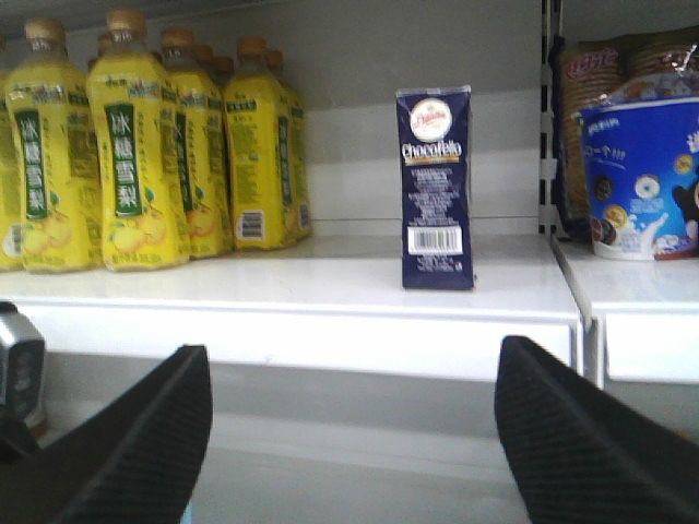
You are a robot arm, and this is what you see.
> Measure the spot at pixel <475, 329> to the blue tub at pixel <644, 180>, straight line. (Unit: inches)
6.6 inches
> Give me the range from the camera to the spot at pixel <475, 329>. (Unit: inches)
11.3 inches
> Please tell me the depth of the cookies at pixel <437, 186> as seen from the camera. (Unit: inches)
12.1 inches
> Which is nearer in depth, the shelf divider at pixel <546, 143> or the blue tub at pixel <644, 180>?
The blue tub
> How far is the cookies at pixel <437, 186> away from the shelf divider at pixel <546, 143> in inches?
12.3 inches
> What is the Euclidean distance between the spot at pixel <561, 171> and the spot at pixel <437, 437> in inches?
13.7 inches
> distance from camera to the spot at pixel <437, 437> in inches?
25.8 inches
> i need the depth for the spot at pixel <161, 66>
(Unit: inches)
17.8 inches
